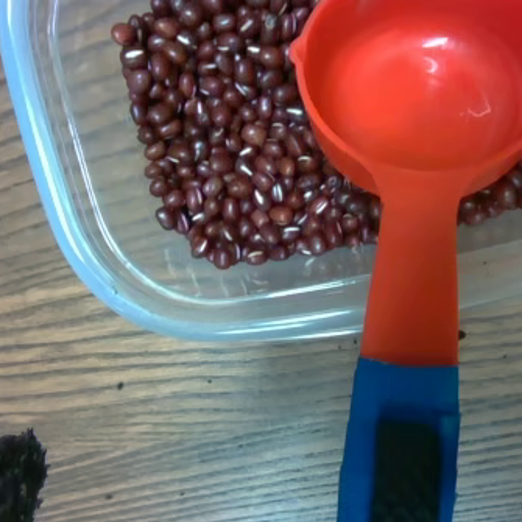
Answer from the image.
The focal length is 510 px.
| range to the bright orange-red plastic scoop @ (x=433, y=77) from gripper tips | 11 cm. |
